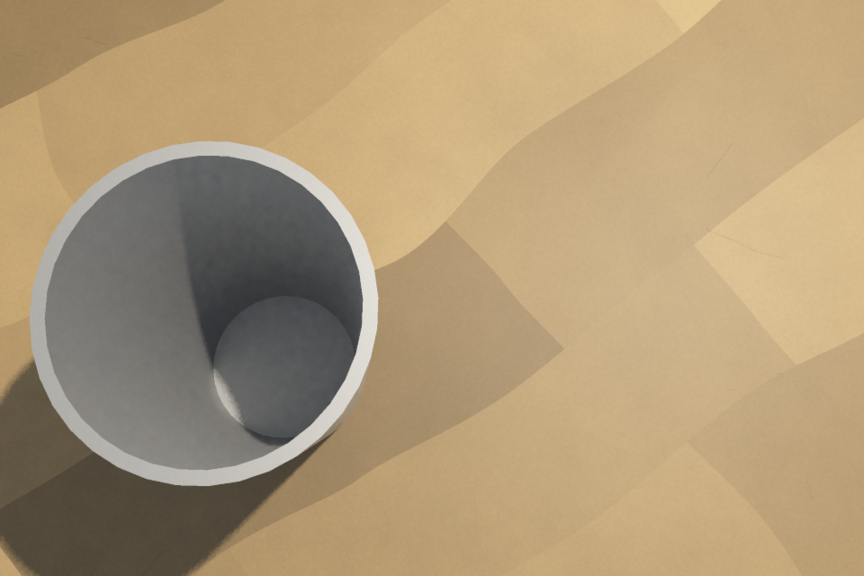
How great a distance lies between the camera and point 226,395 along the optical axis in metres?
0.313

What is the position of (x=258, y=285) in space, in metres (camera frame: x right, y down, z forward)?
(-0.050, -0.001, 0.304)

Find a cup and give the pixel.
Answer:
(204,314)

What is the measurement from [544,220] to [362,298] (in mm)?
125

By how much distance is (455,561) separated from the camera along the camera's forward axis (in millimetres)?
308

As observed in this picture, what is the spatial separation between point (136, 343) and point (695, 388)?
16.2 centimetres

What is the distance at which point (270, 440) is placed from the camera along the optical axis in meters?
0.296

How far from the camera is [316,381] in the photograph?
0.313m

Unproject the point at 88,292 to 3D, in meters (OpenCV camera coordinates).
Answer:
(-0.073, 0.001, 0.227)

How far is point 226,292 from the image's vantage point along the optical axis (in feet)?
0.976

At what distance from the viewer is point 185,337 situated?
0.289 meters

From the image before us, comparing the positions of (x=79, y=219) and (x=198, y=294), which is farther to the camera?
(x=198, y=294)

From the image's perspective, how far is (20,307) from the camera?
322mm

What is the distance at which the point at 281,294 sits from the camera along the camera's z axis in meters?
0.317

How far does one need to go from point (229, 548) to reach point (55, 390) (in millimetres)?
118

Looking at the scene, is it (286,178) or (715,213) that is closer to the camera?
(286,178)

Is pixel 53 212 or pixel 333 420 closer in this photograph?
pixel 333 420

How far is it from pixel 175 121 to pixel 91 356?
0.124 m
